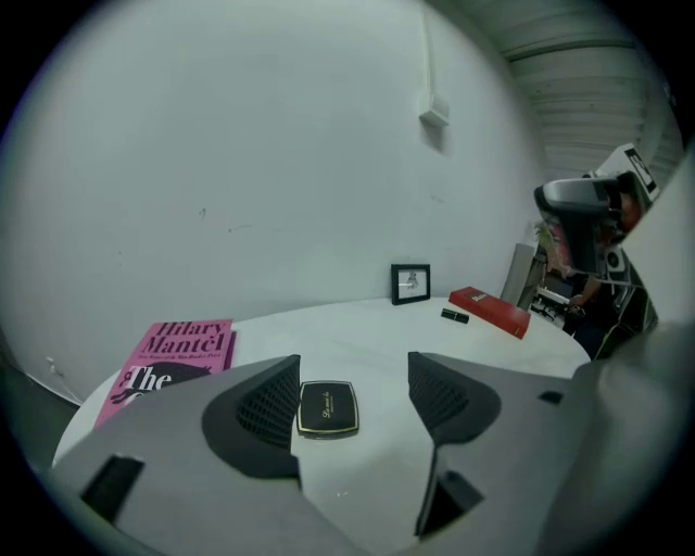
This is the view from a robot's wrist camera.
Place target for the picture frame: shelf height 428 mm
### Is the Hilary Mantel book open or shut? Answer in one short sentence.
The book is shut.

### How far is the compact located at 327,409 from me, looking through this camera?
14.8 cm

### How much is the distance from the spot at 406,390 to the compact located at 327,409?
11.7 cm

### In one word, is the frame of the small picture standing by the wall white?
Black

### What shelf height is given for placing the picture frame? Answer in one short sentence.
The shelf height given is 428 mm.

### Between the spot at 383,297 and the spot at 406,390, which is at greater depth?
The spot at 383,297

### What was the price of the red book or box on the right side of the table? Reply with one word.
Unknown

